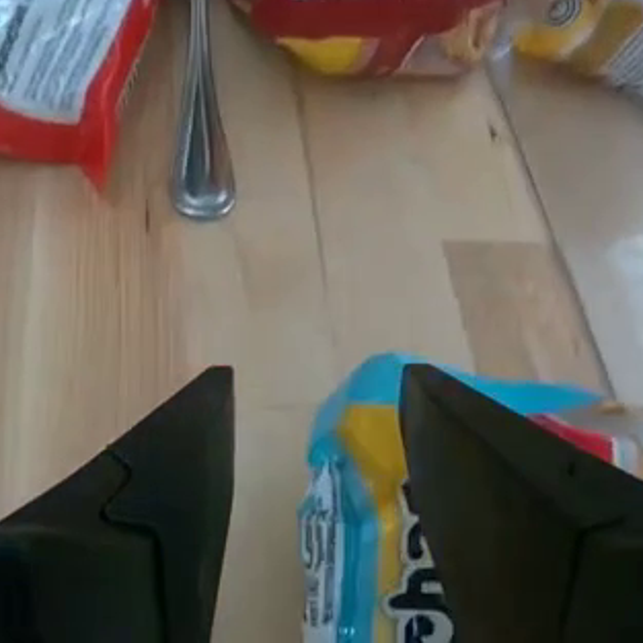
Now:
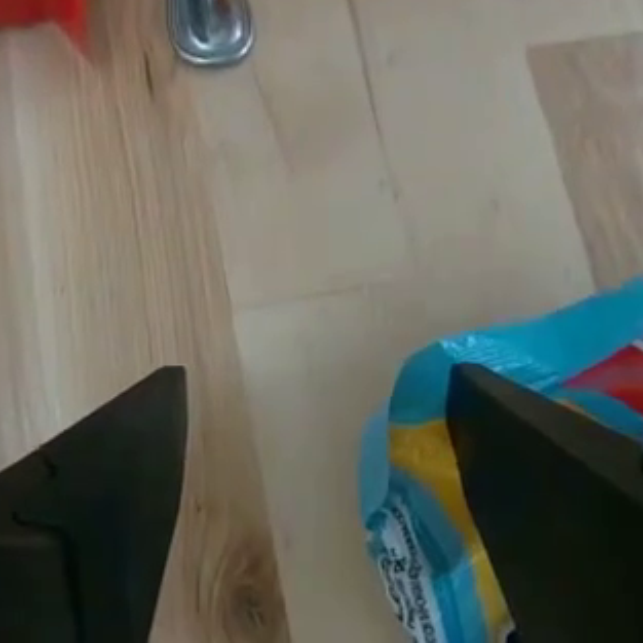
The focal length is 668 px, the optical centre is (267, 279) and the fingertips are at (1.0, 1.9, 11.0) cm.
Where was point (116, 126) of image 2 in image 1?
[115, 252]
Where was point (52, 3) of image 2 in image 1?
[82, 151]
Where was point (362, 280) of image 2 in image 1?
[298, 402]
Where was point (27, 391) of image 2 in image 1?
[1, 453]
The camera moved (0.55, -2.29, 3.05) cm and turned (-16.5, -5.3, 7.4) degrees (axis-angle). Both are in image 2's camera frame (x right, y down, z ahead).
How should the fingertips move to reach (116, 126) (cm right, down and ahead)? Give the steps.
In image 1: (115, 252)
Lens distortion: small
Without the rotation = (115, 252) rotated by (16.5, 5.3, -7.4) degrees = (158, 71)
Shift in y = 71 - 126 = -55 px
Pixels from centre = 71 - 279 = -208 px
Depth = (focal length * move down - pixels from centre * move ahead) / shift = (668 * (-2.29) - (-208) * 3.05) / (-55) = (-1529.72 - (-634.4)) / (-55) = -895.32 / (-55) = 16.3 cm
Right of the camera = (x - centre x) * depth / focal length = (116 - 267) * 16.3 / 668 = -3.7 cm
Down from the camera = (y - centre y) * depth / focal length = (126 - 279) * 16.3 / 668 = -3.7 cm
From the fingertips = (right, down, depth) - fingertips = (-3.7, -3.7, 16.3) - (1.0, 1.9, 11.0) = (-4.7, -5.6, 5.3) cm
Between the fingers? no
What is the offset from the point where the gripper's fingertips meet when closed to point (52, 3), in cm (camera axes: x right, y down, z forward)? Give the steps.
In image 1: (82, 151)
Lens distortion: small
Without the rotation = (82, 151) rotated by (16.5, 5.3, -7.4) degrees = (104, -36)
Shift in x = 104 - 52 = 52 px
Pixels from centre = 104 - 267 = -163 px
Depth = (focal length * move right - pixels from centre * move ahead) / shift = (668 * 0.55 - (-163) * 3.05) / 52 = (367.4 - (-497.15)) / 52 = 864.55 / 52 = 16.6 cm
Right of the camera = (x - centre x) * depth / focal length = (52 - 267) * 16.6 / 668 = -5.3 cm
Down from the camera = (y - centre y) * depth / focal length = (3 - 279) * 16.6 / 668 = -6.9 cm
From the fingertips = (right, down, depth) - fingertips = (-5.3, -6.9, 16.6) - (1.0, 1.9, 11.0) = (-6.3, -8.8, 5.6) cm
Between the fingers? no
